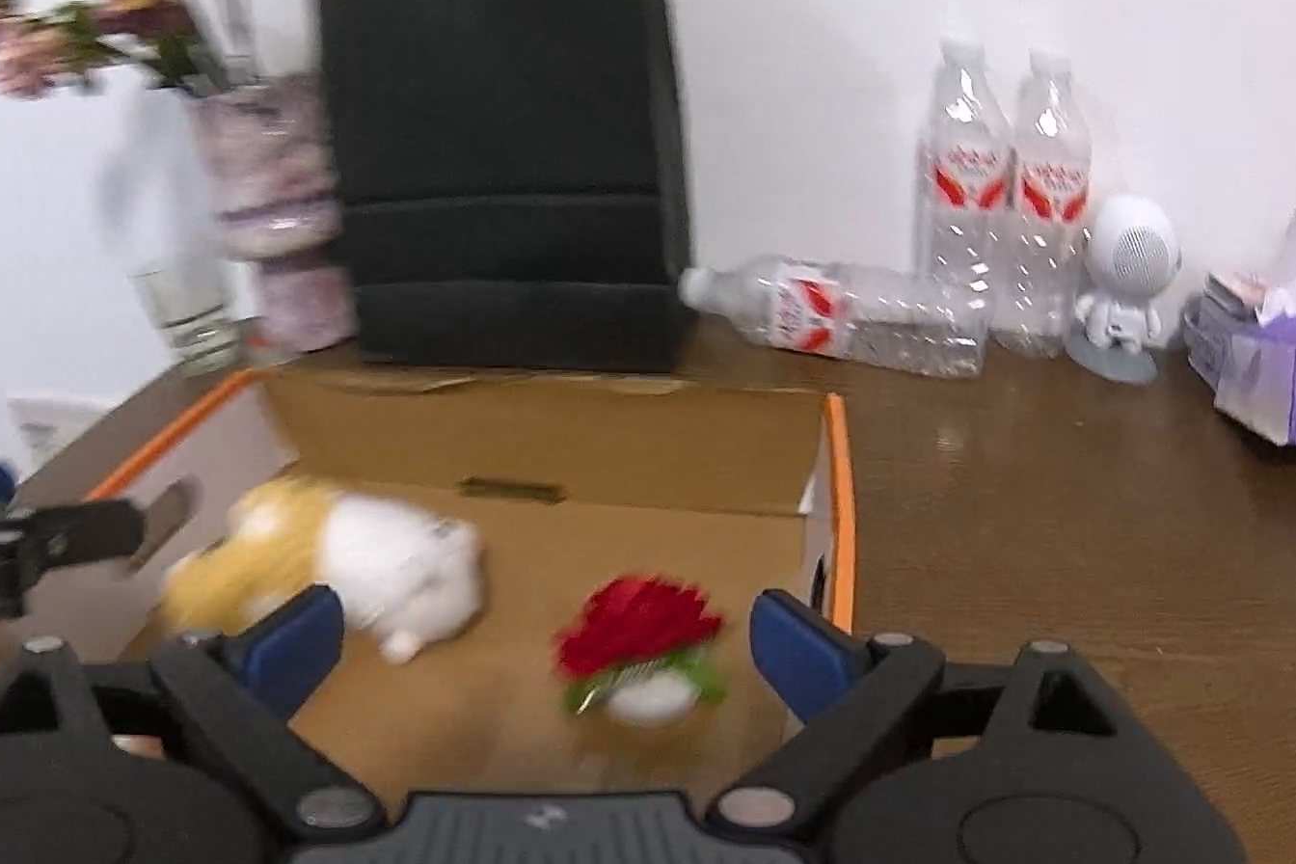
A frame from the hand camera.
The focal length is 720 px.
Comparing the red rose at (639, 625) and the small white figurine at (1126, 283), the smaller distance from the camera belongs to the red rose.
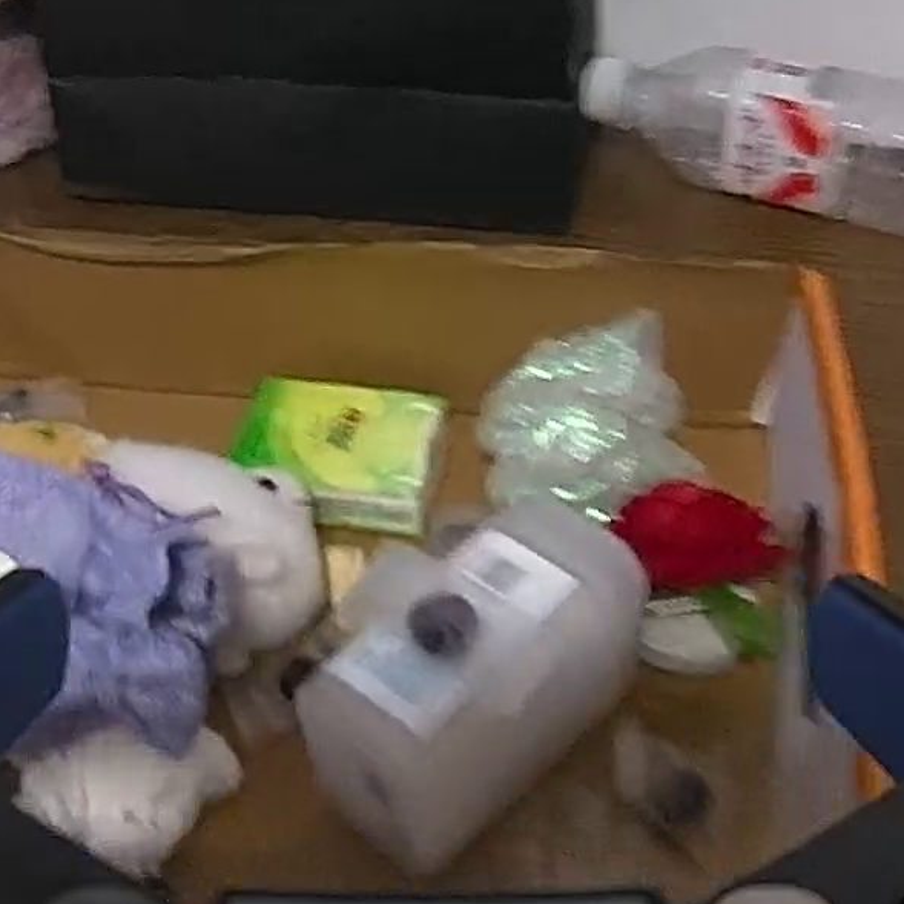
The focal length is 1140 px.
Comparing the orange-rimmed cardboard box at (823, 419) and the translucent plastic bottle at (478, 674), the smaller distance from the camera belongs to the translucent plastic bottle.
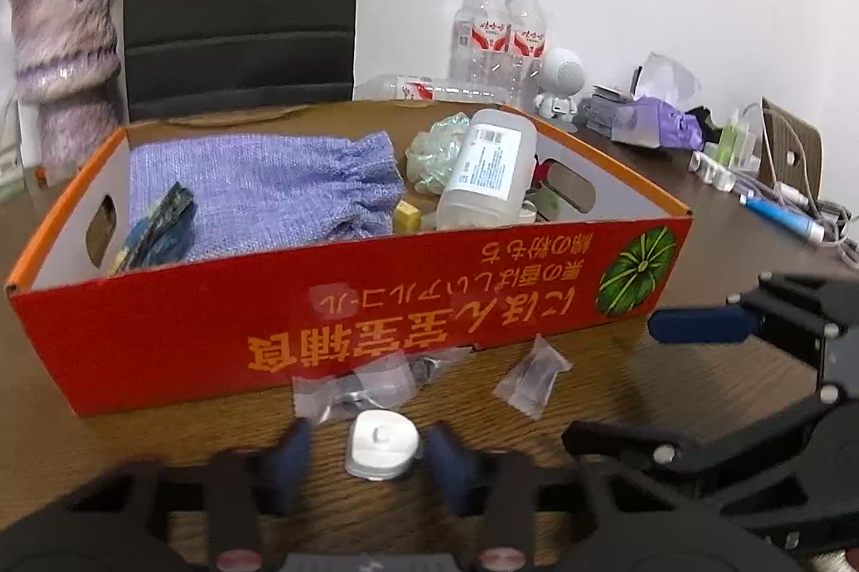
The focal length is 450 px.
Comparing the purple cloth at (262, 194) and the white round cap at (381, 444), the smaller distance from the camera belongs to the white round cap.
